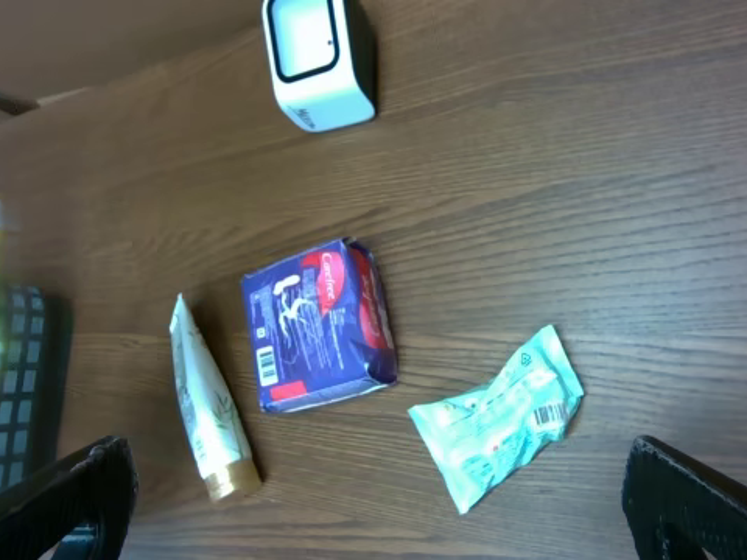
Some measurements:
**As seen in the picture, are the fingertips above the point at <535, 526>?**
Yes.

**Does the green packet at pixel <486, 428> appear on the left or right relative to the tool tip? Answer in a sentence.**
I'd say right.

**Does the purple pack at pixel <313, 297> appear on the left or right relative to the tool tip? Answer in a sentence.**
I'd say left.

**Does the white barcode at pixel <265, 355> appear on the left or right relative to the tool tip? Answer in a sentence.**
I'd say left.

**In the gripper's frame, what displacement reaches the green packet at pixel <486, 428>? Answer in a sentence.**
It's 8.0cm to the right, 18.7cm down and 22.4cm forward in the gripper's frame.

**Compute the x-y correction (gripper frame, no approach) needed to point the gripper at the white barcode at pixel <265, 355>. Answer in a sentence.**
It's 10.1cm to the left and 17.8cm down.

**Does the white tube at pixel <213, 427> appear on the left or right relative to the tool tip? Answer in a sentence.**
I'd say left.

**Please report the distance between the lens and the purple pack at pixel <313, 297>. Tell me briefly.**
Roughly 42.6cm.

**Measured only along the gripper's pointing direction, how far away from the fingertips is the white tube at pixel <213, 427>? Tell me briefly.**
About 30.5cm, forward only.

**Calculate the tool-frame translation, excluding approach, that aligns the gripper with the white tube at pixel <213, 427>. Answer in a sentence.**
In gripper coordinates, pointing the fingers straight at the white tube at pixel <213, 427> calls for a shift of 15.7cm to the left and 25.8cm down.

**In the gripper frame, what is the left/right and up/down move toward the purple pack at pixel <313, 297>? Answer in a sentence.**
To line the gripper up with the purple pack at pixel <313, 297> in its own frame, it should move 5.5cm to the left and 12.1cm down.

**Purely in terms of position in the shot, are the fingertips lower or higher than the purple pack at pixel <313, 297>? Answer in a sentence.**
The fingertips are lower in the shot.

